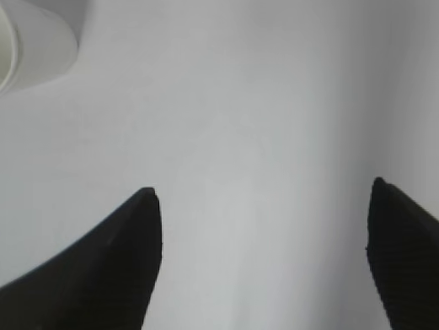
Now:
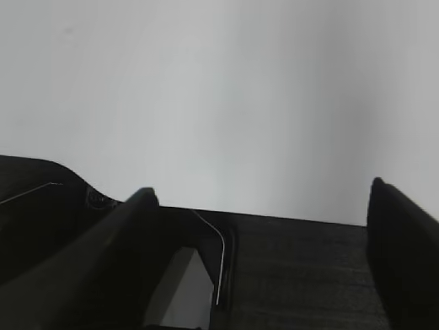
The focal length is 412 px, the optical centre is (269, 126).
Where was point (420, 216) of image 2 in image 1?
on the gripper
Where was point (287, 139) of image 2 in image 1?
out of view
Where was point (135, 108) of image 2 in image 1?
[186, 327]
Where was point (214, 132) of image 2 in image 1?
out of view
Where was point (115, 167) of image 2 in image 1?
out of view
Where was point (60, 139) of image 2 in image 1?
out of view
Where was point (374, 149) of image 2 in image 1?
out of view
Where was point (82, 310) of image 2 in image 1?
on the gripper
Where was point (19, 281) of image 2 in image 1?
on the gripper
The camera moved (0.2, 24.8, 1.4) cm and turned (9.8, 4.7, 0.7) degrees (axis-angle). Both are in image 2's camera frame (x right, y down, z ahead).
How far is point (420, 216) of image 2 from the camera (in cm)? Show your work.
In image 1: it moves with the camera, so can't triangulate
Depth ≈ 9.7 cm
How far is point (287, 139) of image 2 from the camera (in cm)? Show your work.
In image 1: out of view, so can't triangulate
Depth ≈ 31.3 cm
